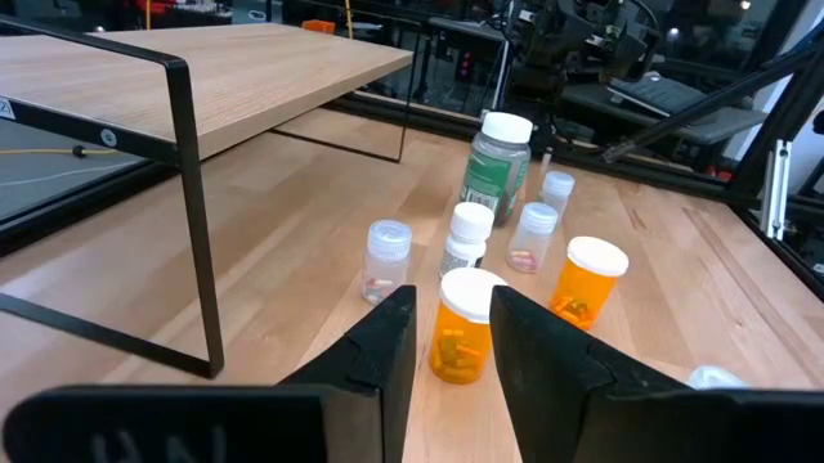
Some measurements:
1. With respect to the gripper, is the orange bottle at column 465, row 327 located on the left or on the right?
I'd say right.
2. How far ahead along the tool axis is the orange bottle at column 465, row 327 from the TCP? Round it.
That'd be 12 centimetres.
